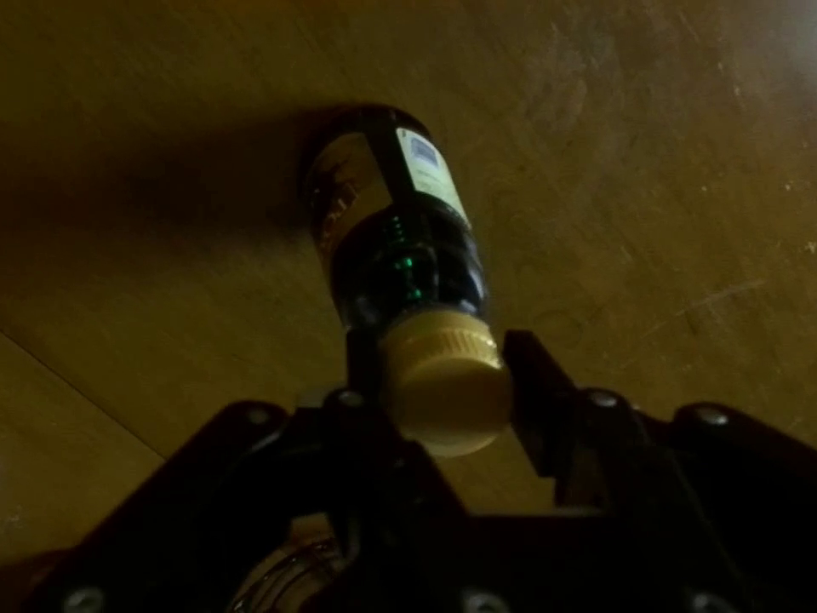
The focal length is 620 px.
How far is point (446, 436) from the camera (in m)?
0.16
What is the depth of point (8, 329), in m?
0.38
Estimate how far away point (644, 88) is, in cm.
32.5
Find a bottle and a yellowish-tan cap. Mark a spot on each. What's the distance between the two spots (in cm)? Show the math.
Bottle: at (393, 239), depth ~ 19.5 cm
Yellowish-tan cap: at (446, 375), depth ~ 15.2 cm
Difference in the image plane ~ 3.9 cm
Depth difference = 19.5 - 15.2 = 4.3 cm
Distance = sqrt(difference in the image plane**2 + depth difference**2) = sqrt(3.9**2 + 4.3**2) = 5.8 cm
